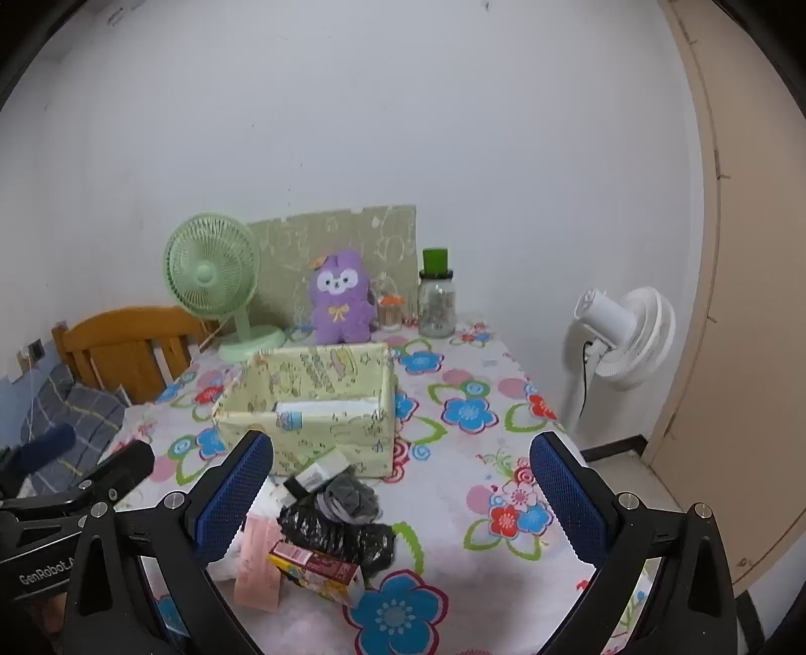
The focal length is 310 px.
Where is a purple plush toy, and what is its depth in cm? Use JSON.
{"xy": [342, 315], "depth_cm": 63.7}
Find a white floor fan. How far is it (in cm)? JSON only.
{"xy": [633, 330], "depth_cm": 60.4}
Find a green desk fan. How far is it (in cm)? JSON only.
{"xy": [211, 262], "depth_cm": 48.3}
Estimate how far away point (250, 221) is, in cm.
66.5
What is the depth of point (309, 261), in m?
0.720
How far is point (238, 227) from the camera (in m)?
0.488
